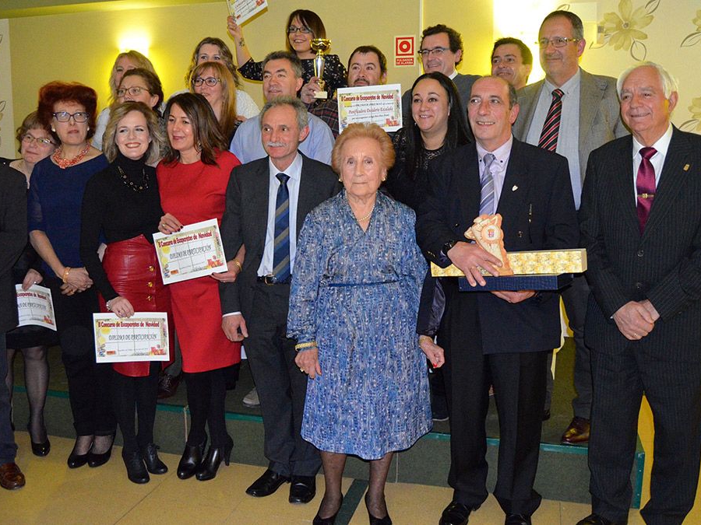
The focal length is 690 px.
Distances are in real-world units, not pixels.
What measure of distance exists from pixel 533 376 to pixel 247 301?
1336mm

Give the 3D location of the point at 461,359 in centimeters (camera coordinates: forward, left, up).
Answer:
(292, -47, -41)

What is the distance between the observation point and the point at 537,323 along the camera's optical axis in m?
2.82

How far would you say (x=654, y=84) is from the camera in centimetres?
276

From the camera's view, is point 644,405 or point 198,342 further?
point 644,405

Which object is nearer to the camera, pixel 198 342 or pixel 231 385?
pixel 198 342

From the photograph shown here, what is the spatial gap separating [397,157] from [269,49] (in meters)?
3.50

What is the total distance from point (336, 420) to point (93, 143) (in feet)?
8.77

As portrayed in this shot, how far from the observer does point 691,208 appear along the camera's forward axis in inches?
107

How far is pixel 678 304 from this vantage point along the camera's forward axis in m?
2.70

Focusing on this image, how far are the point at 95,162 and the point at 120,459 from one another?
5.38 feet

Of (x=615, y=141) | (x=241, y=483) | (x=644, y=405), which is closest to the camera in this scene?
(x=615, y=141)

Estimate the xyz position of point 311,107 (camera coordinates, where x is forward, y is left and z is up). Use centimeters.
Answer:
(418, 24, 95)

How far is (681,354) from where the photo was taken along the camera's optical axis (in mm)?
2764

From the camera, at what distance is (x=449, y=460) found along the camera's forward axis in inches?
136

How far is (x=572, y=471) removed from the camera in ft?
10.9

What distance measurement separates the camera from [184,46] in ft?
21.6

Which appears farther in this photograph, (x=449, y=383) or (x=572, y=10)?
(x=572, y=10)

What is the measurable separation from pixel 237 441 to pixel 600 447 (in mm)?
1847

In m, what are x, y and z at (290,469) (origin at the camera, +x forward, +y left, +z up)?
(3.43, 0.30, -1.04)

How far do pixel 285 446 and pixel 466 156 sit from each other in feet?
5.38

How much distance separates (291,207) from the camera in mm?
3212

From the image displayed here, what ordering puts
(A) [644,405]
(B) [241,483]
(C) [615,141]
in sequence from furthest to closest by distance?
(A) [644,405]
(B) [241,483]
(C) [615,141]
